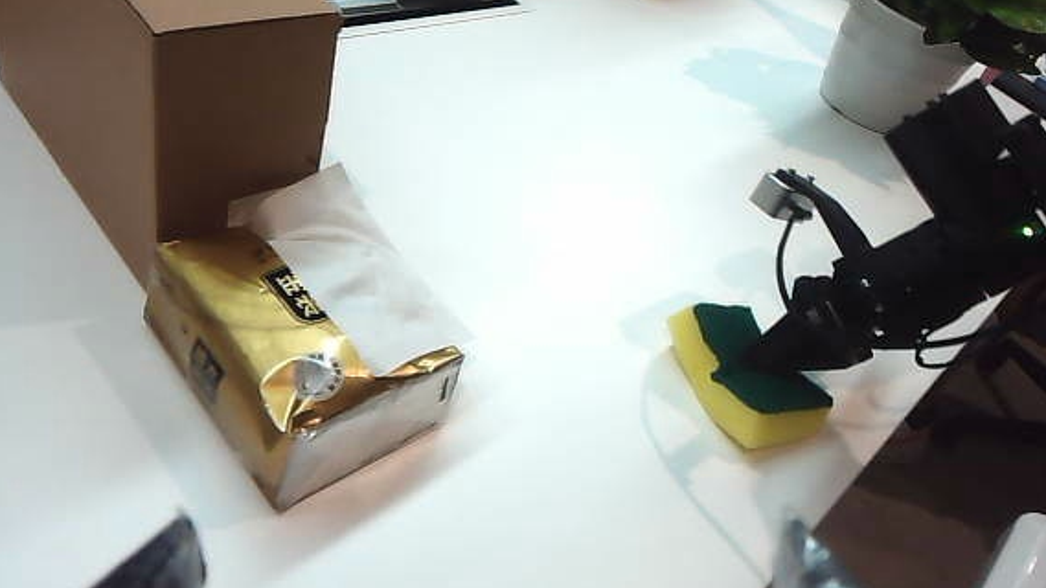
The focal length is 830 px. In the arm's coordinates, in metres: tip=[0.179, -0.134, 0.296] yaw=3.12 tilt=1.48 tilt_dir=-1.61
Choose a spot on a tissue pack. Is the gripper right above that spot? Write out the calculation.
Tissue pack: pixel (302, 359)
Going straight down, the gripper lands: below the image
Error right in the image ≈ -0.066 m
Error up in the image ≈ 0.221 m
Image right, in the arm's axes = (cos(yaw), sin(yaw)) = (cos(3.12), sin(3.12)) = (-1.000, 0.022)
Image up, in the arm's axes = (-sin(yaw), cos(yaw)) = (-0.022, -1.000)
Move = error right × image right + error up × image up = -0.066 × (-1.000, 0.022) + 0.221 × (-0.022, -1.000) = (0.061, -0.222) m
Target = tip + move = (0.179, -0.134) + (0.061, -0.222) = (0.240, -0.356) m
Distance to move = √(0.061² + (-0.222)²) = 0.230 m
Lined up (within 0.02 m)? 0.230 ≥ 0.02, so no
